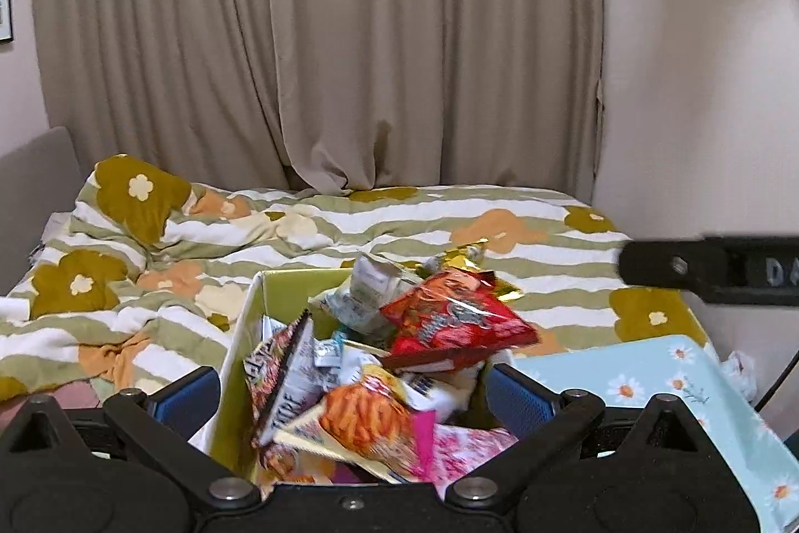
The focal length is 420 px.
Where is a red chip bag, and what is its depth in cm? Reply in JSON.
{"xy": [450, 321], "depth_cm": 29.7}
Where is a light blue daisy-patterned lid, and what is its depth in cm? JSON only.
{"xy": [624, 374], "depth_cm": 46.7}
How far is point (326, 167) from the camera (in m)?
1.417
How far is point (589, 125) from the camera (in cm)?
136.1
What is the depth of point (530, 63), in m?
1.285
